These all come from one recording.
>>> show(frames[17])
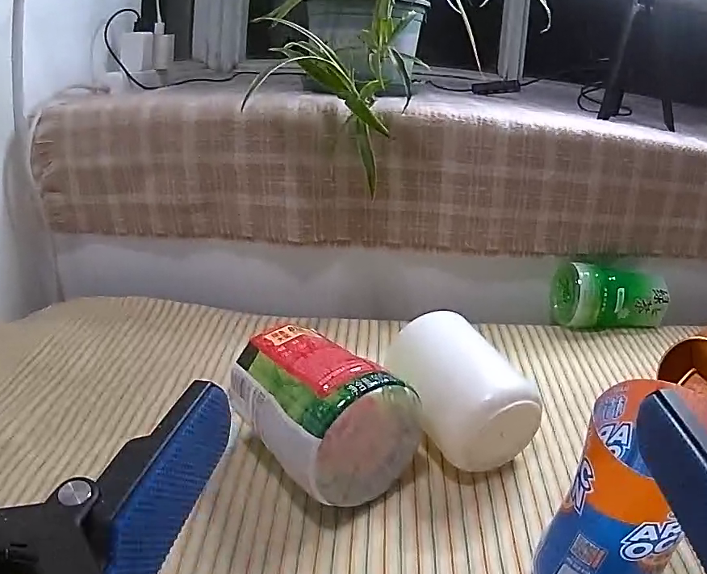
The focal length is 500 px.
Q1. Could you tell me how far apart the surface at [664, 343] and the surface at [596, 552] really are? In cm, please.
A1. 33.7 cm

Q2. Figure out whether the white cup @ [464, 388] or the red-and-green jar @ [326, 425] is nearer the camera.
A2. the red-and-green jar

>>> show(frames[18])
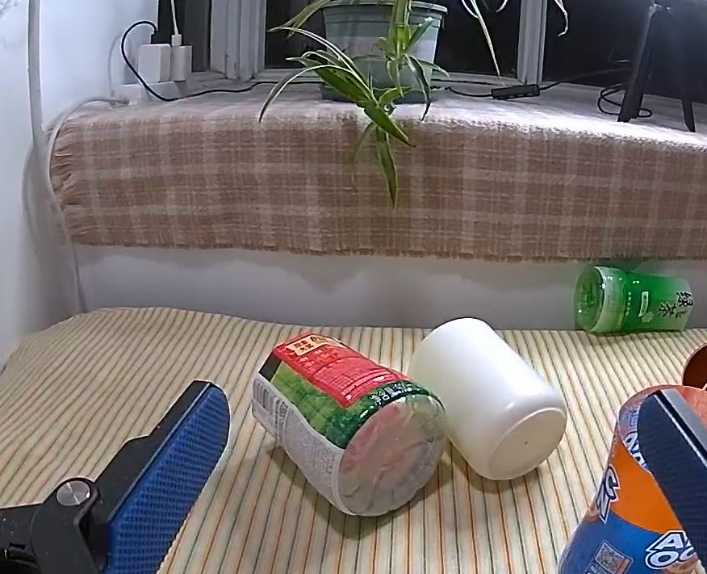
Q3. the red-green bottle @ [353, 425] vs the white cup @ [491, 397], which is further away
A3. the white cup

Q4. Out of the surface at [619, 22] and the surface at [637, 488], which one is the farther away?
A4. the surface at [619, 22]

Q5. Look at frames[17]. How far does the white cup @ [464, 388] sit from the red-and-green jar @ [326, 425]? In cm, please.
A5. 8.9 cm

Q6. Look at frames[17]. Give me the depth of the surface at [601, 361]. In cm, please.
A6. 40.2 cm

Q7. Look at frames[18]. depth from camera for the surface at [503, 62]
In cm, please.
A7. 106.9 cm

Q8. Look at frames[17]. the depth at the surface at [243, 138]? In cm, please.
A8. 42.9 cm

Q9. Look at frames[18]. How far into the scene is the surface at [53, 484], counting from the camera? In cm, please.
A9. 26.8 cm

